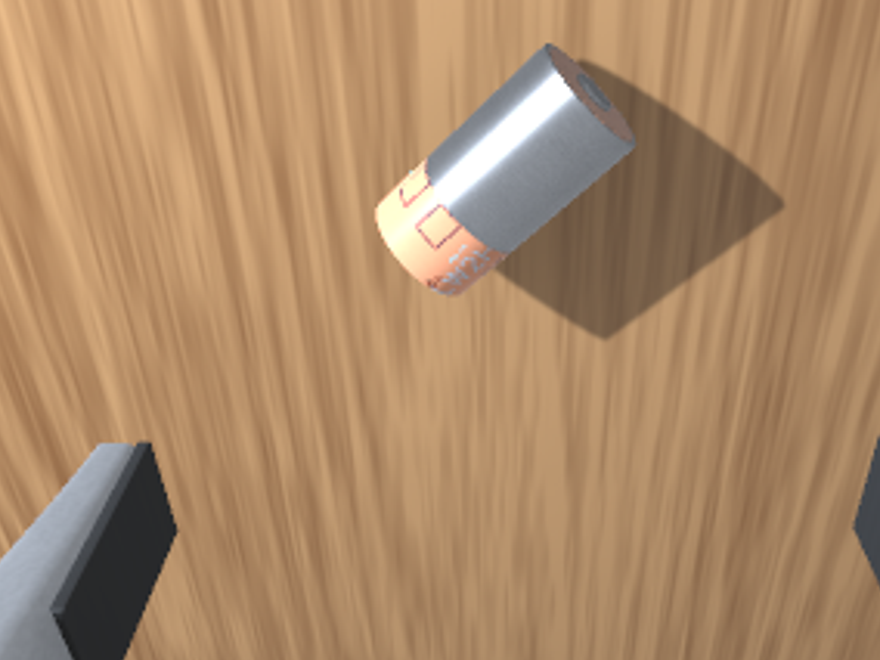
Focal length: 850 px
| pixel <556, 475> lateral side vs the fingertips | Right |
| axial distance tip to the battery | 10.1 cm |
| depth at pixel <556, 475> | 29.2 cm |
